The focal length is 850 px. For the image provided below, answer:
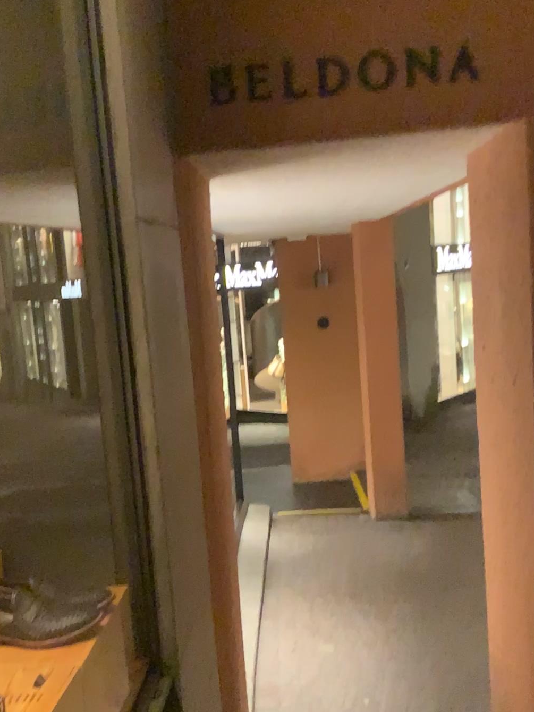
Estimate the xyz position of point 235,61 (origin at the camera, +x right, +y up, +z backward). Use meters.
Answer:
(-0.08, 0.77, -2.24)

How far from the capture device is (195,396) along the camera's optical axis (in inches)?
90.5

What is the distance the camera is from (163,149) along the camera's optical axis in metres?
2.17

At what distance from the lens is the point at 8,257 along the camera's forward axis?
180 centimetres

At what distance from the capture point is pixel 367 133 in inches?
91.1

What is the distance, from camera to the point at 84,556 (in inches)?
73.3

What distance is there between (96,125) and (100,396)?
1.86 ft

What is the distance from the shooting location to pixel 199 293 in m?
2.40

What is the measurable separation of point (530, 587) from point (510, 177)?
119 cm

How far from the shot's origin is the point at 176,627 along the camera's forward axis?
1983 mm

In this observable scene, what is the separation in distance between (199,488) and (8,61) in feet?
3.71

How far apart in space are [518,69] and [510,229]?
1.60ft

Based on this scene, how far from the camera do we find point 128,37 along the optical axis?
182 cm

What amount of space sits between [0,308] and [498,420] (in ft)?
5.51

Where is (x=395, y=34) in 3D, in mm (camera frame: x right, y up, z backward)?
(331, 835, -2227)

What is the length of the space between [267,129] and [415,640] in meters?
2.97

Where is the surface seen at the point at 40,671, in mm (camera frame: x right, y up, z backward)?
(-391, -546, -1442)

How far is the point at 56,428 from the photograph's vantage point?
1833 mm
